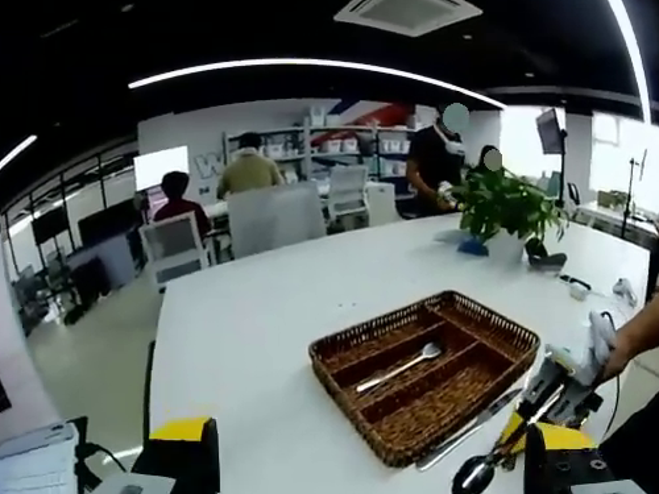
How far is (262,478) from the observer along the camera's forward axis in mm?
257

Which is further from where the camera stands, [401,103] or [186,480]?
[401,103]

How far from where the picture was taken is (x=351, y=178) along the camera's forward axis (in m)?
3.009

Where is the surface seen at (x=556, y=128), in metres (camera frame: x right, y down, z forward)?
(1.584, -0.979, 1.407)

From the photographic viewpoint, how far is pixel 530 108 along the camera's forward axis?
4052 millimetres

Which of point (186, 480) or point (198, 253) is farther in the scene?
point (198, 253)

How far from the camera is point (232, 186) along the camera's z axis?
7.793 feet

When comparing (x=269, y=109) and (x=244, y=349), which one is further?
(x=269, y=109)

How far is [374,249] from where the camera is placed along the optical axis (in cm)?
104.0

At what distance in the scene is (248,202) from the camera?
130.1cm

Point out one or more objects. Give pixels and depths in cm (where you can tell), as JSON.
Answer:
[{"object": "brown wicker tray", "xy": [459, 405]}, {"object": "potted plant", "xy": [509, 218], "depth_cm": 72.6}, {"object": "white table", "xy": [253, 344], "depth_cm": 55.4}]

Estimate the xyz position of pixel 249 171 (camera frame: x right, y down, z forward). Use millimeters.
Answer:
(-721, -679, 2363)

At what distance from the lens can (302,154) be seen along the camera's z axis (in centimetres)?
543.2

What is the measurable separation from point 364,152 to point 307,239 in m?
3.076

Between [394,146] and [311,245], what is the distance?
5.144m

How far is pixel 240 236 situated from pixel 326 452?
1120mm

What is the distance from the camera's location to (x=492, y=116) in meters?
4.973

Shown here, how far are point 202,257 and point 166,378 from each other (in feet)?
5.519
